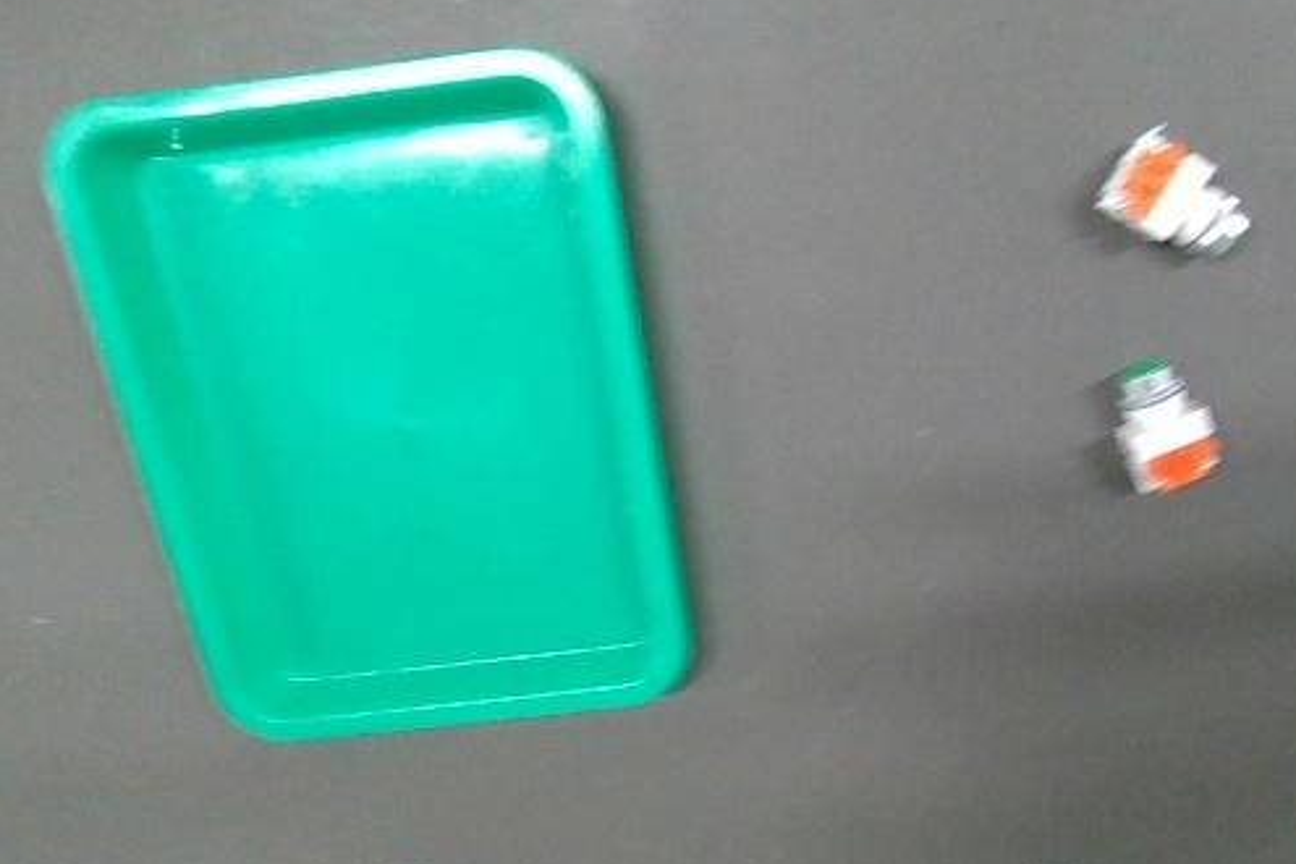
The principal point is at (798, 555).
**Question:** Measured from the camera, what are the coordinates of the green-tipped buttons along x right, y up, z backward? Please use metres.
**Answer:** (0.184, 0.063, -0.510)

